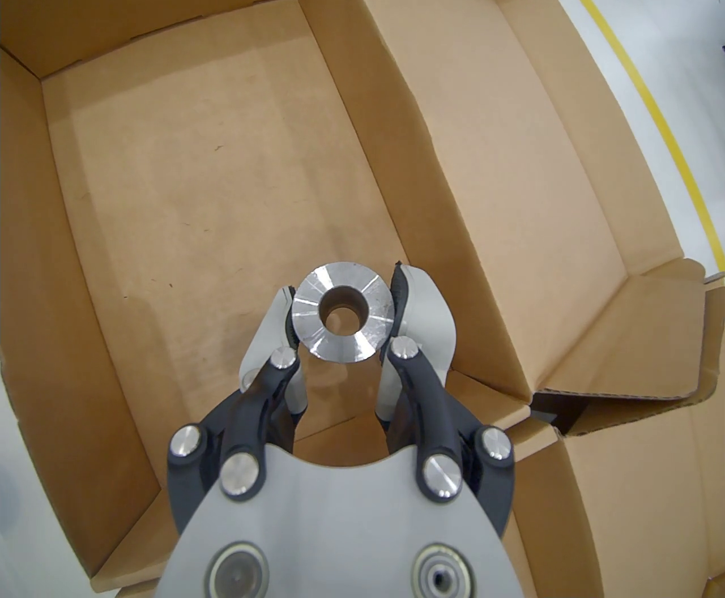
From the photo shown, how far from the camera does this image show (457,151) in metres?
0.13

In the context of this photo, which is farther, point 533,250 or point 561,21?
point 561,21

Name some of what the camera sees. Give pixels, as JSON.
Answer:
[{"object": "silver metal ring", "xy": [342, 311]}]

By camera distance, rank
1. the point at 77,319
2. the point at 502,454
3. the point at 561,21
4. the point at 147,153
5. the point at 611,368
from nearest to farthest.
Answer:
the point at 502,454 < the point at 611,368 < the point at 77,319 < the point at 147,153 < the point at 561,21

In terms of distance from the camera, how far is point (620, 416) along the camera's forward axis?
0.11m

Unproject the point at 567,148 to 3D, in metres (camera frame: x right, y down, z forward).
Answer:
(0.186, -0.121, 0.221)

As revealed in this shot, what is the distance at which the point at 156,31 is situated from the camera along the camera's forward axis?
0.18 metres

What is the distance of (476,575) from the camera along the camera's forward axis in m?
0.04

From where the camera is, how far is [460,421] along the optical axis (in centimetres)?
7.7

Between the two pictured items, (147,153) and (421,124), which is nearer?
(421,124)

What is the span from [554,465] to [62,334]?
0.873ft

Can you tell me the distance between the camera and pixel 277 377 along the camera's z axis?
0.272ft

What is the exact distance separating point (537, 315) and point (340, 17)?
7.91 inches

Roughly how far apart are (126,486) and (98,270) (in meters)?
0.13

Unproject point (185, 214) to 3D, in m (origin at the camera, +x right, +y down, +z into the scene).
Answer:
(-0.110, -0.048, 0.175)

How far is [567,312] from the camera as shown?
5.70 inches

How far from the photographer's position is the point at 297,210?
182 millimetres

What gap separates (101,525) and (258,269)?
0.492ft
